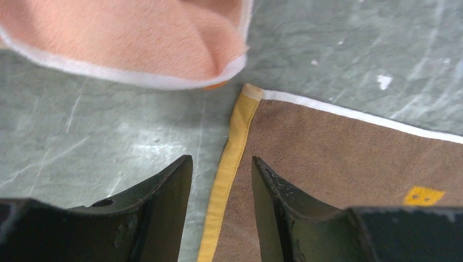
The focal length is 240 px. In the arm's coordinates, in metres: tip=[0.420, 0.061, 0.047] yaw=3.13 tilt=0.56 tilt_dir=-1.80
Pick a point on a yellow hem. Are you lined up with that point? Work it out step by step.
Yellow hem: at (249, 96)
Going straight down, the gripper lands at: (216, 138)
Offset right in the picture ≈ 0.024 m
Offset up in the picture ≈ 0.034 m
Picture right, in the arm's axes = (cos(yaw), sin(yaw)) = (cos(3.13), sin(3.13)) = (-1.000, 0.012)
Picture up, in the arm's axes = (-sin(yaw), cos(yaw)) = (-0.012, -1.000)
Move = offset right · picture right + offset up · picture up = 0.024 · (-1.000, 0.012) + 0.034 · (-0.012, -1.000) = (-0.024, -0.034) m
New position = tip + move = (0.420, 0.061) + (-0.024, -0.034) = (0.396, 0.027) m
Distance to move = √((-0.024)² + (-0.034)²) = 0.042 m
Lined up (within 0.02 m)? 0.042 ≥ 0.02, so no
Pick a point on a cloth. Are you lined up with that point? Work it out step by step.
Cloth: at (361, 159)
Going straight down, the gripper lands at: (216, 138)
Offset right in the picture ≈ 0.130 m
Offset up in the picture ≈ -0.025 m
Picture right, in the arm's axes = (cos(yaw), sin(yaw)) = (cos(3.13), sin(3.13)) = (-1.000, 0.012)
Picture up, in the arm's axes = (-sin(yaw), cos(yaw)) = (-0.012, -1.000)
Move = offset right · picture right + offset up · picture up = 0.130 · (-1.000, 0.012) + (-0.025) · (-0.012, -1.000) = (-0.130, 0.027) m
New position = tip + move = (0.420, 0.061) + (-0.130, 0.027) = (0.290, 0.088) m
Distance to move = √((-0.130)² + 0.027²) = 0.133 m
Lined up (within 0.02 m)? 0.133 ≥ 0.02, so no
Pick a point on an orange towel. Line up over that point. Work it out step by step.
Orange towel: at (166, 45)
Going straight down, the gripper lands at: (216, 138)
Offset right in the picture ≈ -0.026 m
Offset up in the picture ≈ 0.068 m
Picture right, in the arm's axes = (cos(yaw), sin(yaw)) = (cos(3.13), sin(3.13)) = (-1.000, 0.012)
Picture up, in the arm's axes = (-sin(yaw), cos(yaw)) = (-0.012, -1.000)
Move = offset right · picture right + offset up · picture up = -0.026 · (-1.000, 0.012) + 0.068 · (-0.012, -1.000) = (0.025, -0.068) m
New position = tip + move = (0.420, 0.061) + (0.025, -0.068) = (0.445, -0.007) m
Distance to move = √(0.025² + (-0.068)²) = 0.072 m
Already lined up (within 0.02 m)? 0.072 ≥ 0.02, so no
